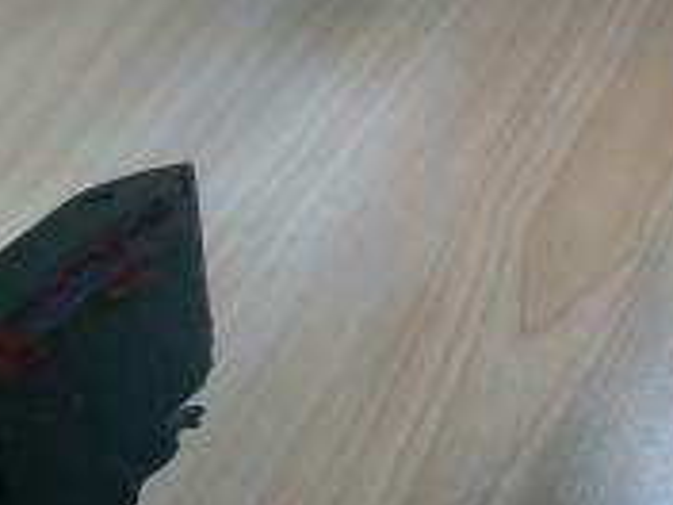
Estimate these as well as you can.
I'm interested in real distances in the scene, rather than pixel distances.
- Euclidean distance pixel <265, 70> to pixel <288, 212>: 4 centimeters.
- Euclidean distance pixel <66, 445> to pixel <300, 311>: 10 centimeters.
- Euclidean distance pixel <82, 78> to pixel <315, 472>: 10 centimeters.
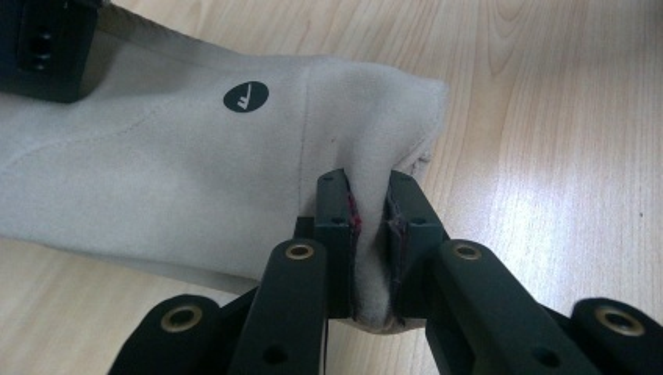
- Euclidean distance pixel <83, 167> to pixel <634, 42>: 29 centimeters.
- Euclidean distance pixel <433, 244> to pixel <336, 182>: 3 centimeters.
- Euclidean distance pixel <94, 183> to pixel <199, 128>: 4 centimeters.
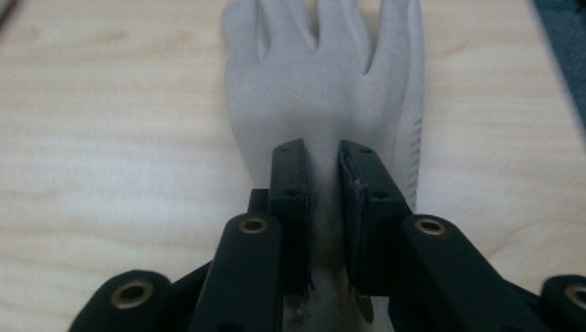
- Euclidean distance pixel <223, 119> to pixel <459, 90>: 11 centimeters.
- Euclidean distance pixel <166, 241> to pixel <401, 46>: 14 centimeters.
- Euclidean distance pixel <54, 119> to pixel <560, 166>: 23 centimeters.
